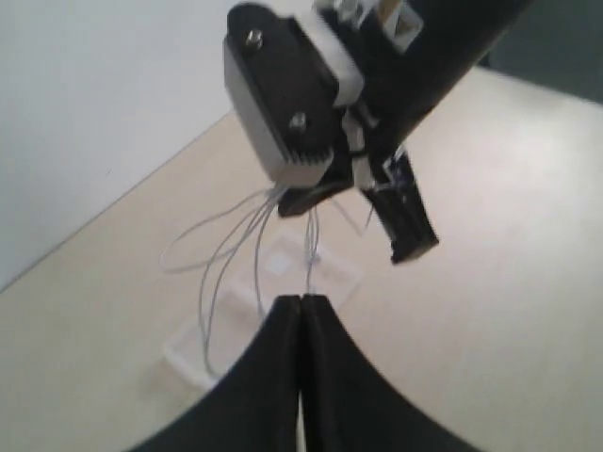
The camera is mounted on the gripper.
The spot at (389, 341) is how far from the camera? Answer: Approx. 461 millimeters.
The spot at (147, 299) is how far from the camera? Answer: Approx. 489 millimeters.
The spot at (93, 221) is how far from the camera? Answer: Approx. 563 millimeters.
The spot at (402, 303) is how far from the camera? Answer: Approx. 491 millimeters.
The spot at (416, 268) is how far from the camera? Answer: Approx. 523 millimeters.
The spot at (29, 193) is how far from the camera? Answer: Approx. 472 millimeters.
